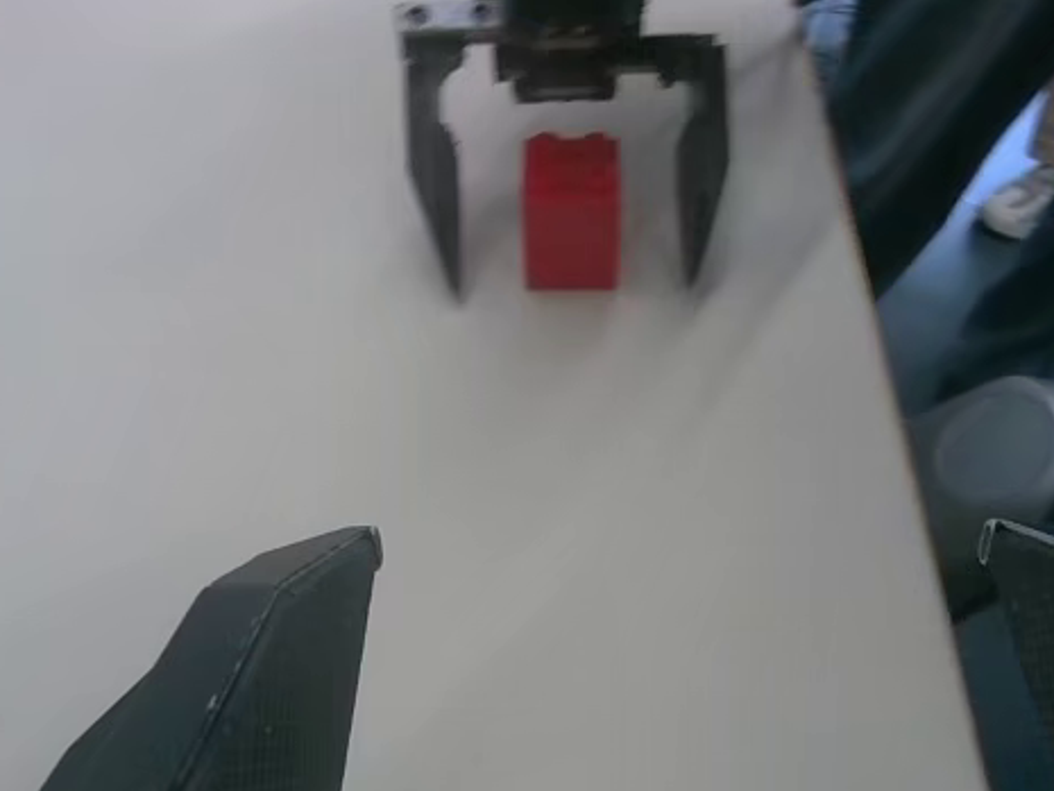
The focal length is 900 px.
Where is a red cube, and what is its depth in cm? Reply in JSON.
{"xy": [572, 173], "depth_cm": 27.0}
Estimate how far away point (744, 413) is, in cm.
26.0
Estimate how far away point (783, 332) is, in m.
0.28
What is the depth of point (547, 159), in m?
0.27
